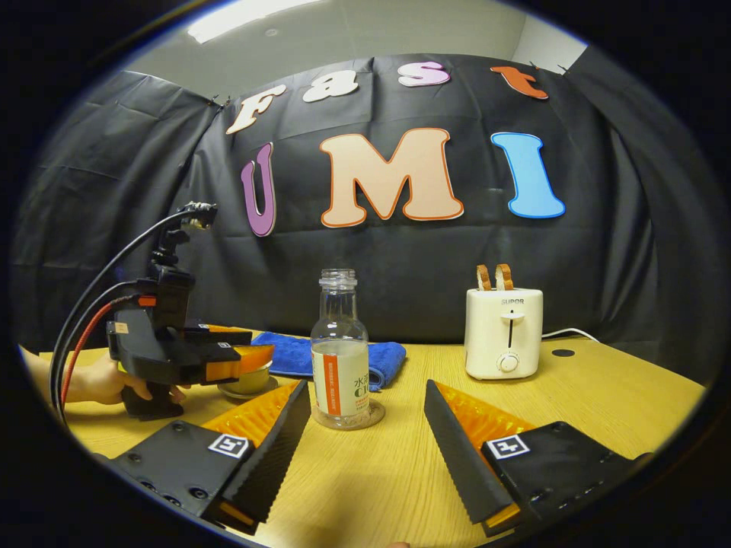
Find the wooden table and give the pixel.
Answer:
(571, 396)

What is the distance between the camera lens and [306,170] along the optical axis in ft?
2.224

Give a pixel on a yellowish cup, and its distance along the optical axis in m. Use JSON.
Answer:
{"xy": [250, 378], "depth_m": 0.280}

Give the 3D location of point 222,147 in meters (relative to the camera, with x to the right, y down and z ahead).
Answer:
(-0.641, -0.643, 0.811)

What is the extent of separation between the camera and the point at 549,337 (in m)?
0.500

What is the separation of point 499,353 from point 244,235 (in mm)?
810

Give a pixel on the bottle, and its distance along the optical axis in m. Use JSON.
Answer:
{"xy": [339, 358], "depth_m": 0.239}

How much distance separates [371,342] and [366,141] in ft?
2.164

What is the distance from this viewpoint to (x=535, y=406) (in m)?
0.223

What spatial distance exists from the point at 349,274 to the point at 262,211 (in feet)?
1.970

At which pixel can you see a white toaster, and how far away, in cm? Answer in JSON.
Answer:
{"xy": [503, 332], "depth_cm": 32.3}

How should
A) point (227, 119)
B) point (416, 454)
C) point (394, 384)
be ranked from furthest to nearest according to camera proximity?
point (227, 119) → point (394, 384) → point (416, 454)

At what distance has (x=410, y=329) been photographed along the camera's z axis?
24.55 inches

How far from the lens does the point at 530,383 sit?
297 mm

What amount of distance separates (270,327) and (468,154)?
33.96 inches

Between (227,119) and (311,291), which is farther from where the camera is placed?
(227,119)

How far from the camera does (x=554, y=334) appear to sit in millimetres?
487

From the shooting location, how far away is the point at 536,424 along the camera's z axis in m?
0.181

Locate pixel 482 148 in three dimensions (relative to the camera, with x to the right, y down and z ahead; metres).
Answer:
(0.314, -0.392, 0.528)

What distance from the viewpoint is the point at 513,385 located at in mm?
305

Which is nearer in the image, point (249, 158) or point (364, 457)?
point (364, 457)
